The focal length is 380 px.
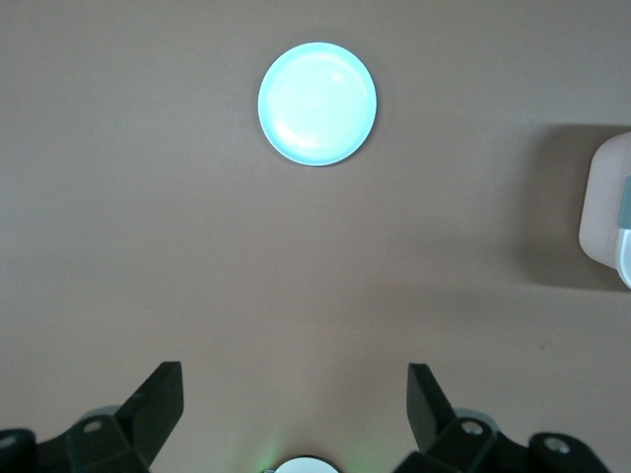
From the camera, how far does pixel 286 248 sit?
0.66 meters

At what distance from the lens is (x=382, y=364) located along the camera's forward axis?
67.4cm

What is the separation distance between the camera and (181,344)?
0.70 metres

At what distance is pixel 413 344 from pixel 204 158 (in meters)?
0.48

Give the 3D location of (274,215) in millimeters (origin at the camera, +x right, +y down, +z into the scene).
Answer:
(-74, -43, 647)

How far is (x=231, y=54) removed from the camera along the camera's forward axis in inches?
24.03

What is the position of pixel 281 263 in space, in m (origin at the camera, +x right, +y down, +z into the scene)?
(-0.064, 0.040, 0.659)

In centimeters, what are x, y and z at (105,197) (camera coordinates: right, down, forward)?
(-37.4, -7.6, 66.7)

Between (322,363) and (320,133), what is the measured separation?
397 mm

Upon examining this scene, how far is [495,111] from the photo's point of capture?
1.936 ft

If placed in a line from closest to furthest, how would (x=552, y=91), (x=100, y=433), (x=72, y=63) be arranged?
(x=100, y=433)
(x=552, y=91)
(x=72, y=63)

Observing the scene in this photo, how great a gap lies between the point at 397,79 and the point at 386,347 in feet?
1.46

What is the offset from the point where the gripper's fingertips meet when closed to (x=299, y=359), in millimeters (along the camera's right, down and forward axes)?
(-25, 151, 521)

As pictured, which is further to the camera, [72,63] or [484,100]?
[72,63]

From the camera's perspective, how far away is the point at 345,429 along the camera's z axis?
0.70 meters

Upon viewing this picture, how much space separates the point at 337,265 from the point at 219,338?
255mm

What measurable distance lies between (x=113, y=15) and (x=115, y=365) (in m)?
0.61

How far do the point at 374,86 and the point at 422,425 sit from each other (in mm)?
563

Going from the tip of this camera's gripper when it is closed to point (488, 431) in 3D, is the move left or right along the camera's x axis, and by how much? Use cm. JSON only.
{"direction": "right", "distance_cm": 5.7}

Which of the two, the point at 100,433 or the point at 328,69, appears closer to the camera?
the point at 100,433

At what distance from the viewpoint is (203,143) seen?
2.090ft

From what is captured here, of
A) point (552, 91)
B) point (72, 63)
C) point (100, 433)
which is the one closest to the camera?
point (100, 433)

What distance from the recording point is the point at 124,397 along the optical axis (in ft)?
2.40

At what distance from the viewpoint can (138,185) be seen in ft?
2.16

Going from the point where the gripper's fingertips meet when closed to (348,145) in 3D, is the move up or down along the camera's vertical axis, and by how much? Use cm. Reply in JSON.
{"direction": "up", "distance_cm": 21.4}

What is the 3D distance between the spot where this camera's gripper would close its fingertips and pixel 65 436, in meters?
0.09
